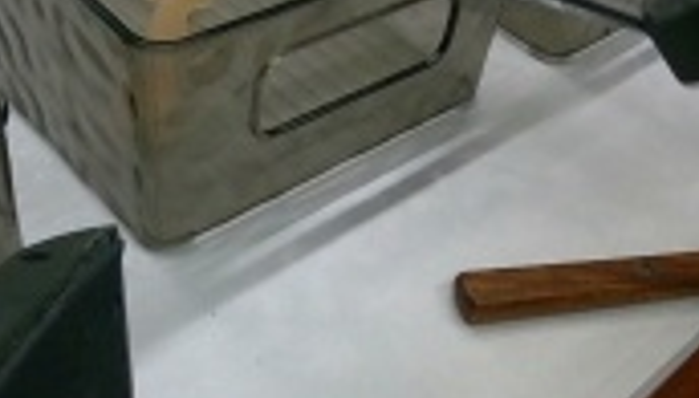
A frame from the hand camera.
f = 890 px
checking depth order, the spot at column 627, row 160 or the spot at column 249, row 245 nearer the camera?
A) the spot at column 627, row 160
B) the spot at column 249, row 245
B
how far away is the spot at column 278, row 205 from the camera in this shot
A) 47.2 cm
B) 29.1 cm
B
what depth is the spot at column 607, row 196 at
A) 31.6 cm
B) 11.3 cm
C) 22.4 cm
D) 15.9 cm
A
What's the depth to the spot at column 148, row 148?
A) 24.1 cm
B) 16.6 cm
A
